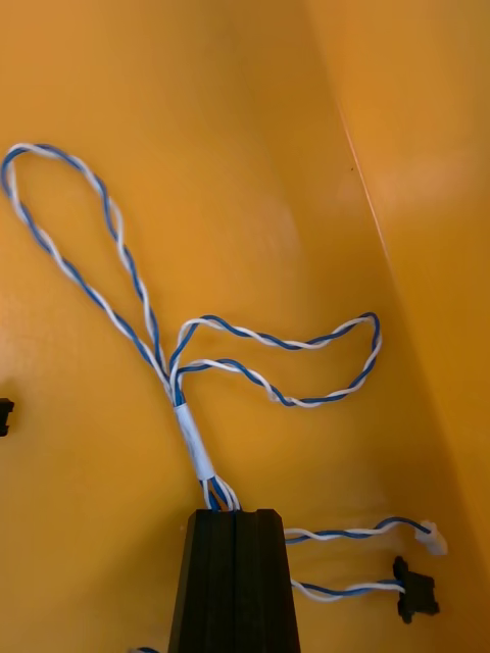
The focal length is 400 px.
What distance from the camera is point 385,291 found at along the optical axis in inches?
4.55

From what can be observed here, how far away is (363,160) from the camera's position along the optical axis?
0.369 feet

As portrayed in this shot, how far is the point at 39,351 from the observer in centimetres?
10.1

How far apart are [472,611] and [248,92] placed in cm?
16.5

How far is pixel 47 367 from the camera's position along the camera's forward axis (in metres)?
0.101

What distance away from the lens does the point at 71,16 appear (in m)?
0.102

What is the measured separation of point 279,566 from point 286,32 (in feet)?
0.444

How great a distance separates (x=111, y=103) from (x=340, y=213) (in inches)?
2.67

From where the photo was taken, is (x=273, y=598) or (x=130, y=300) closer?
(x=273, y=598)

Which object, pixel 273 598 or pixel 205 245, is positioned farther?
pixel 205 245

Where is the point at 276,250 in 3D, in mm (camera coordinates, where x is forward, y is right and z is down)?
(110, 11, -21)

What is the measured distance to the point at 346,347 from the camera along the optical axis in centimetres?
11.4

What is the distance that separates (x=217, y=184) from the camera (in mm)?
108

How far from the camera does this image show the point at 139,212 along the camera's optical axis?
0.105 m

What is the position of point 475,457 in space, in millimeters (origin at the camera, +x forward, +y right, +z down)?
(111, 67, 37)

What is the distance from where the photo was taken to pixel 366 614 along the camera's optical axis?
0.378 ft

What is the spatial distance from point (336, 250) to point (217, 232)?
0.034 metres

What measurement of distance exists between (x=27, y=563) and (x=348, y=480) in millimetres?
87

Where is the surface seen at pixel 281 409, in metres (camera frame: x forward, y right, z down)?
(0.111, 0.012, 0.023)

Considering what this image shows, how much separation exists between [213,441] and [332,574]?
0.171ft
